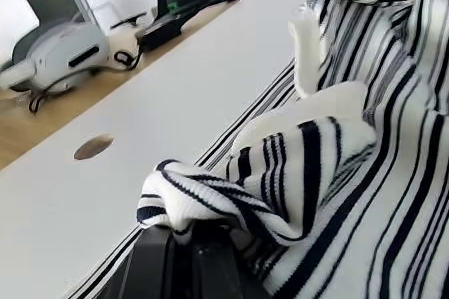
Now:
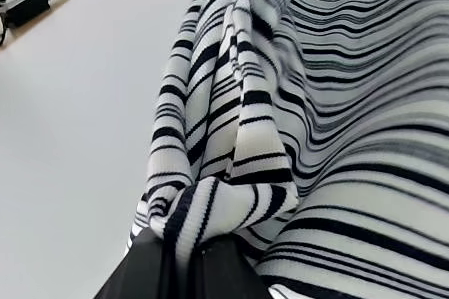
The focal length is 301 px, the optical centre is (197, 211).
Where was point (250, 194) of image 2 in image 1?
moved
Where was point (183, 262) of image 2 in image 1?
moved
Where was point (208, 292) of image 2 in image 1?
on the gripper
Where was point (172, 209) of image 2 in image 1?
on the gripper
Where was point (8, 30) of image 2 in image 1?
[142, 54]
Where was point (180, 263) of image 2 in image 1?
moved
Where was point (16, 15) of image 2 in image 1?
[150, 40]
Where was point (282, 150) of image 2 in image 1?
moved
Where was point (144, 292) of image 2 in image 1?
on the gripper
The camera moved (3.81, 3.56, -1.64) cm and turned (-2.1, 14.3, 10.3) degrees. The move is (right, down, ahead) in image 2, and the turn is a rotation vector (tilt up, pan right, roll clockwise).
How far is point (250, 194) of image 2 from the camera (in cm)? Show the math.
Match in image 1: it moved, so can't triangulate
Estimated depth ≈ 7.9 cm
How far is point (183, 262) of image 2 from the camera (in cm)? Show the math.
Match in image 1: it moved, so can't triangulate
Estimated depth ≈ 7.1 cm
